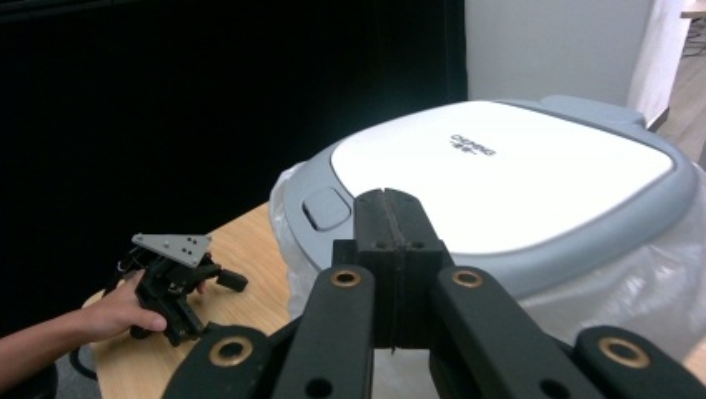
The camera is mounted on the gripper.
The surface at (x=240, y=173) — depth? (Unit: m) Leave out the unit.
1.292

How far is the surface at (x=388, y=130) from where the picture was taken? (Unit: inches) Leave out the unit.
10.6

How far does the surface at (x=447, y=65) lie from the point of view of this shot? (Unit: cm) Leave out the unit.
158.3

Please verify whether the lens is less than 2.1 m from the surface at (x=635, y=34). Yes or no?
Yes.

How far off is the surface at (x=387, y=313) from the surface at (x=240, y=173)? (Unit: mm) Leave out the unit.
1283

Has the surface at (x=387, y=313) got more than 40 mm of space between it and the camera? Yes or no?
Yes.

